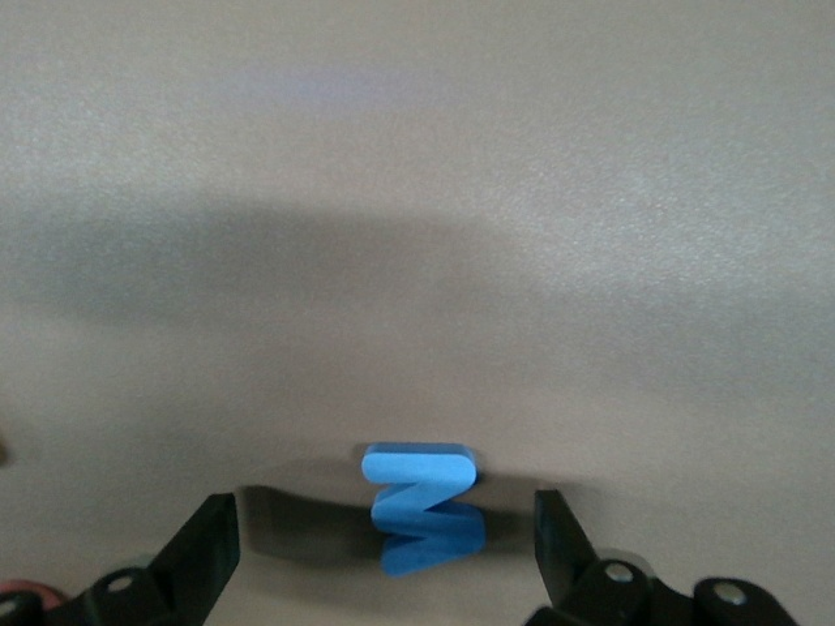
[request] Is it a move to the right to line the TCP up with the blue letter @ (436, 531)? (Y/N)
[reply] Y.
